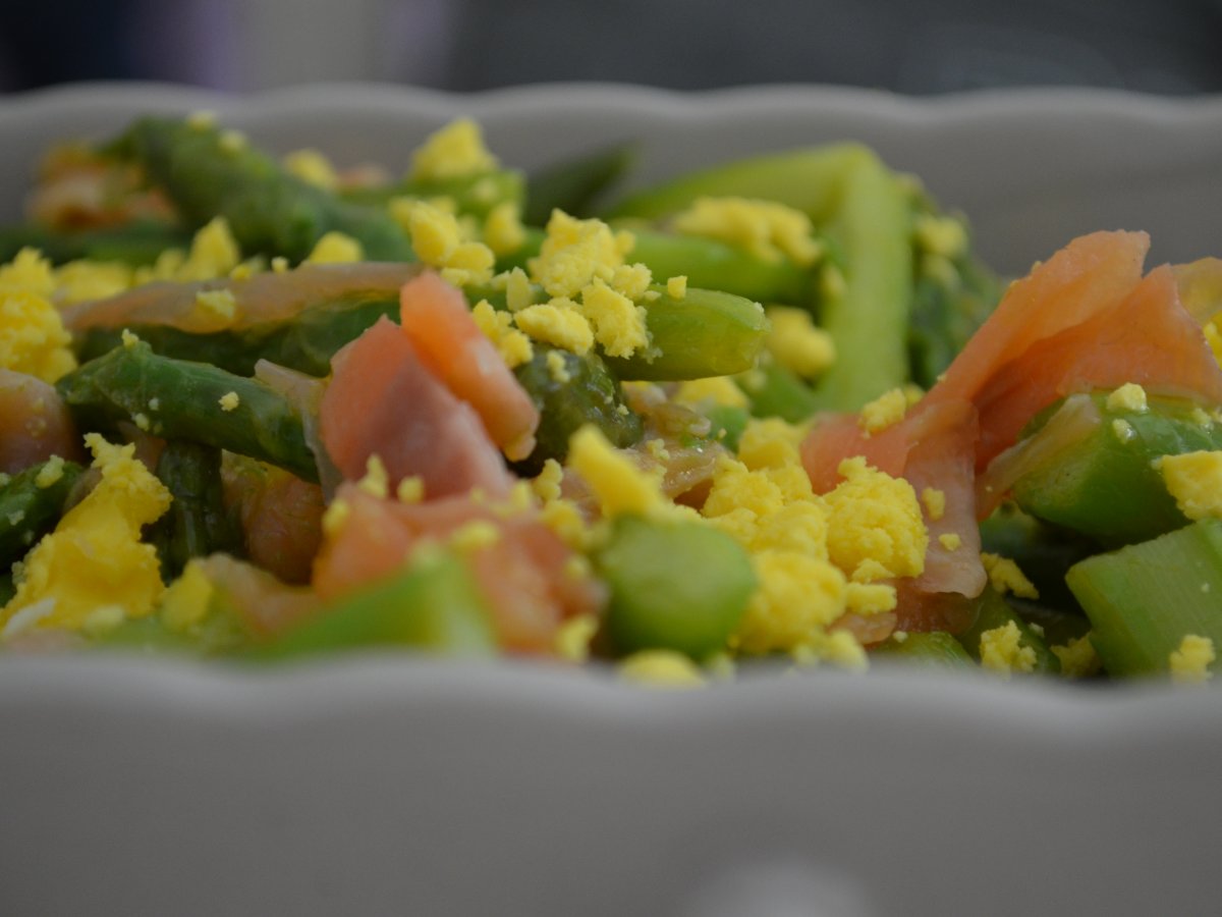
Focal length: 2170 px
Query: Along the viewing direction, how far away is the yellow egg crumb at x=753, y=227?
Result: 31.2 centimeters
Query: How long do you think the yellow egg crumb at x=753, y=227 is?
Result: 2.2 centimeters
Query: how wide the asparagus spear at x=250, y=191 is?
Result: 1.3 centimeters
